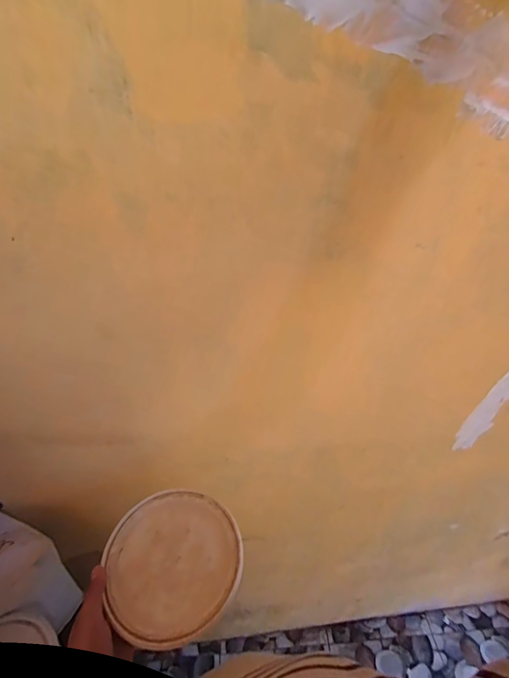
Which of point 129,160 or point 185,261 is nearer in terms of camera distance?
point 129,160

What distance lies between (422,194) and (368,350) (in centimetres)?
21.5

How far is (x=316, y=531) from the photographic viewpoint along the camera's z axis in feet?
2.718

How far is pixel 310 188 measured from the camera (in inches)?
13.79

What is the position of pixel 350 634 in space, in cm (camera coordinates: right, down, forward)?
(38.0, 116.7, 132.4)

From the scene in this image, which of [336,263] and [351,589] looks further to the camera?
[351,589]

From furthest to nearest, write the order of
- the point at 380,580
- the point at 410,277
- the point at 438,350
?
the point at 380,580
the point at 438,350
the point at 410,277

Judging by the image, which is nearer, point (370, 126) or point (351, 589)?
point (370, 126)

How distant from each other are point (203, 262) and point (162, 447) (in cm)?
34.2

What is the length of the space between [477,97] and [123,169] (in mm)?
342

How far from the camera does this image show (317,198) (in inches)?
14.07

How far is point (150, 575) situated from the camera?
1.451 feet

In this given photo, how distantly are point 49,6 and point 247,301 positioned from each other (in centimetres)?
30.2

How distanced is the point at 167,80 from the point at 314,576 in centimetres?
127.1

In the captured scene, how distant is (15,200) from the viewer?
1.059ft

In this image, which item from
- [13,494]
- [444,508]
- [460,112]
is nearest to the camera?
[460,112]

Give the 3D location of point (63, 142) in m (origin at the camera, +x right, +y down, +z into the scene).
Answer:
(-0.172, -0.177, 0.303)

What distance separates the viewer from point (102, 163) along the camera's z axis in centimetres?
31.2

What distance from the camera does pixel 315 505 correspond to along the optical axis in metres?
0.753

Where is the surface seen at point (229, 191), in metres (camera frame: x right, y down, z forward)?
(-0.025, -0.151, 0.343)

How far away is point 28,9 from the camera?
9.80 inches

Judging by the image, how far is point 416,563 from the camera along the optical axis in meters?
1.047

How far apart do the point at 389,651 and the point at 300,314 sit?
5.117ft
